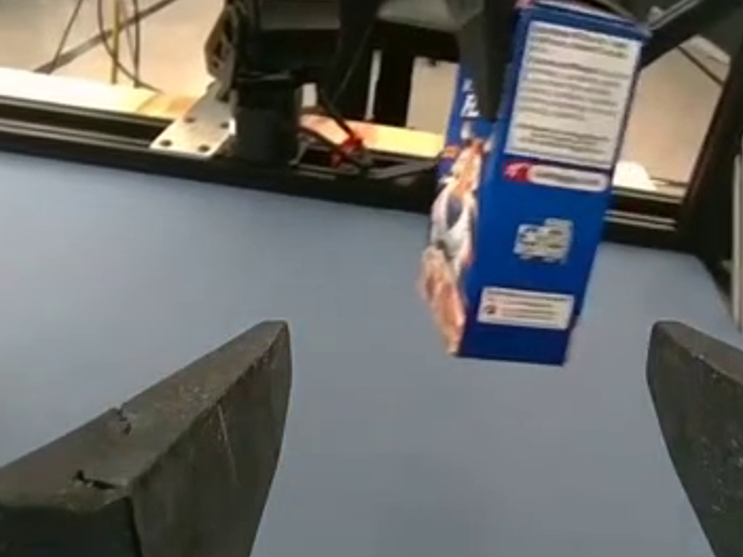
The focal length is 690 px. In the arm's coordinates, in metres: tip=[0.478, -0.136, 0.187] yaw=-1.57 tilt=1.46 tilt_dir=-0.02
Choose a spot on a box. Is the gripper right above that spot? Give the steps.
Box: at (528, 162)
Where the gripper would land: below the image
Error right in the image ≈ 0.029 m
Error up in the image ≈ 0.119 m
Image right, in the arm's axes = (cos(yaw), sin(yaw)) = (cos(-1.57), sin(-1.57)) = (0.001, -1.000)
Image up, in the arm's axes = (-sin(yaw), cos(yaw)) = (1.000, 0.001)
Move = error right · image right + error up · image up = 0.029 · (0.001, -1.000) + 0.119 · (1.000, 0.001) = (0.119, -0.029) m
Goal = tip + move = (0.478, -0.136) + (0.119, -0.029) = (0.597, -0.165) m
Length of the move = √(0.119² + (-0.029)²) = 0.122 m
Lined up (within 0.02 m)? 0.122 ≥ 0.02, so no
